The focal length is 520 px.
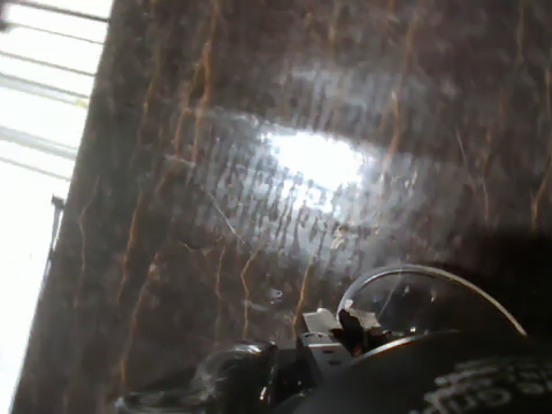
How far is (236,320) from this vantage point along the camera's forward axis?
39.9 cm

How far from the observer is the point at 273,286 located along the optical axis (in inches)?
15.57

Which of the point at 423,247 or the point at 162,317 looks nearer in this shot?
the point at 423,247

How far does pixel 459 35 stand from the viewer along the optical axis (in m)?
0.378

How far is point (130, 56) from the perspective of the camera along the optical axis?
417 mm

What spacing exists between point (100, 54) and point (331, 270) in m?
0.255

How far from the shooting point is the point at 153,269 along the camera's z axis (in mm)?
410

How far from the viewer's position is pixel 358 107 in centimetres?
38.8

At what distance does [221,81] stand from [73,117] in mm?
129

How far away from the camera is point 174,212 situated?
1.340 ft

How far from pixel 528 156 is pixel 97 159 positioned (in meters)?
0.323

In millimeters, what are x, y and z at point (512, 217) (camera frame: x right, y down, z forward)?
(163, 8, 371)

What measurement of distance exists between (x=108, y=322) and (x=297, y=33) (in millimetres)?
271

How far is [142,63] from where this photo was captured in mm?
415

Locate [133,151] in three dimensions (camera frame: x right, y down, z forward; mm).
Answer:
(-114, -45, 414)

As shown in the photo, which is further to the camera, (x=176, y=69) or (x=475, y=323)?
(x=176, y=69)

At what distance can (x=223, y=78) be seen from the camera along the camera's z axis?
0.404 meters

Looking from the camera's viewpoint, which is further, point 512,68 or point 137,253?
point 137,253

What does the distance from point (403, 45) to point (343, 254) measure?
0.158 m

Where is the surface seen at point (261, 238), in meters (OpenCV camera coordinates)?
(-0.011, 0.024, 0.397)

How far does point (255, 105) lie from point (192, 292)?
0.154 metres
